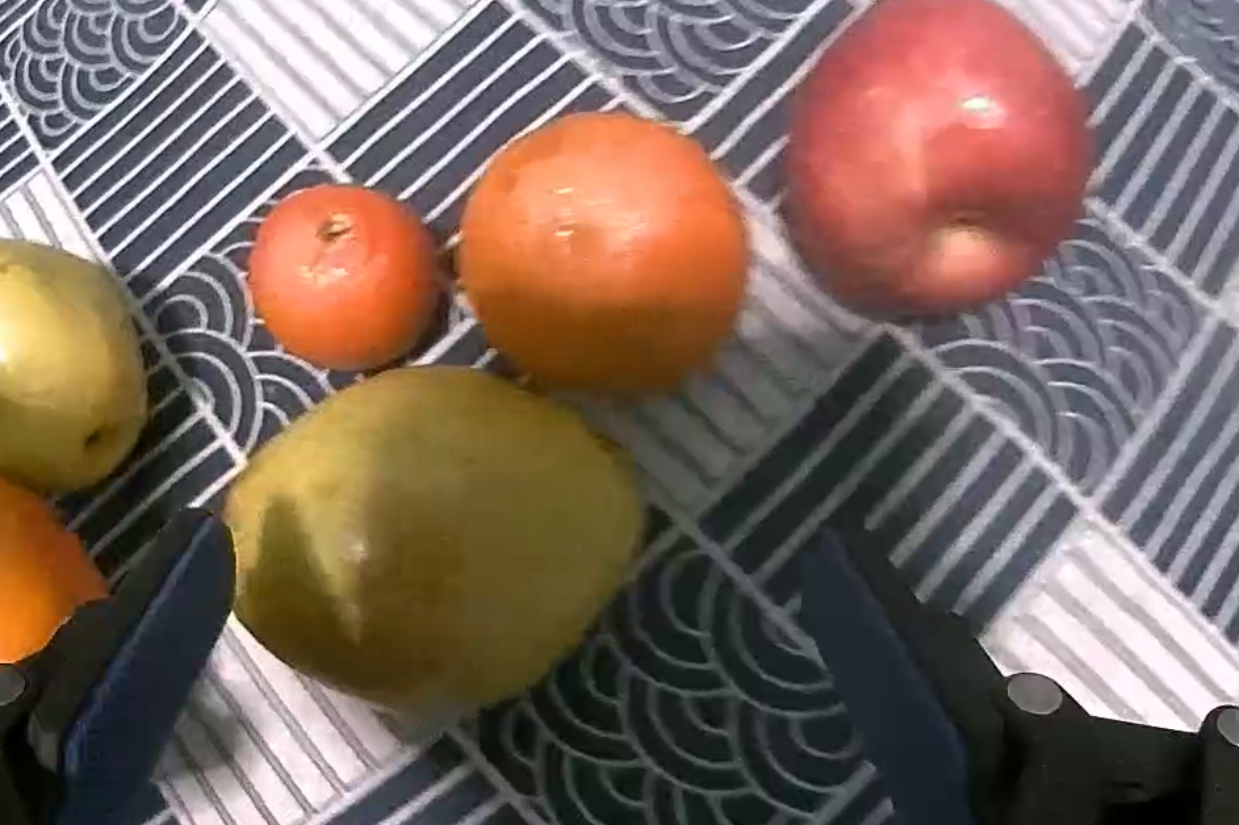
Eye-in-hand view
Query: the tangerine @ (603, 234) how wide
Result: 6.0 centimetres.
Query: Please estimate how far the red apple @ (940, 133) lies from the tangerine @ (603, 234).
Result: 6.8 centimetres.
